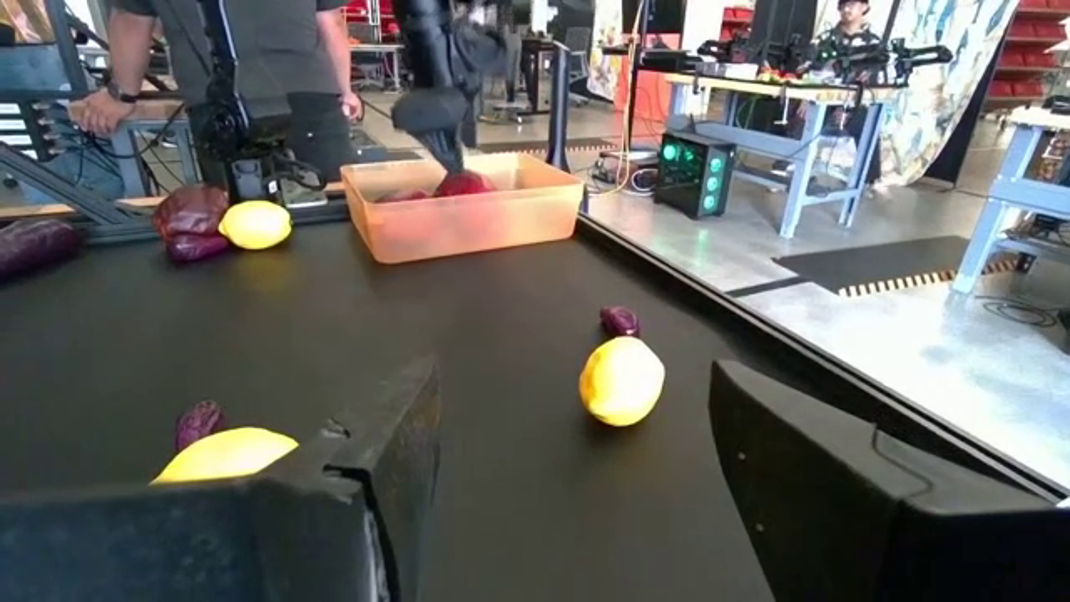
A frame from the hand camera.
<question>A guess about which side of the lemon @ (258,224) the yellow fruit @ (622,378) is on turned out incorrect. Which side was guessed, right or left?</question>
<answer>left</answer>
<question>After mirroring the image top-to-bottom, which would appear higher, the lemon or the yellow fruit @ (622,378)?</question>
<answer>the yellow fruit</answer>
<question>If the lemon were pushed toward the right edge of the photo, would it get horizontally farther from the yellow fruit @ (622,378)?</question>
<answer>no</answer>
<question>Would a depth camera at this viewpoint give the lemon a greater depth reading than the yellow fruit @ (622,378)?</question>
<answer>yes</answer>
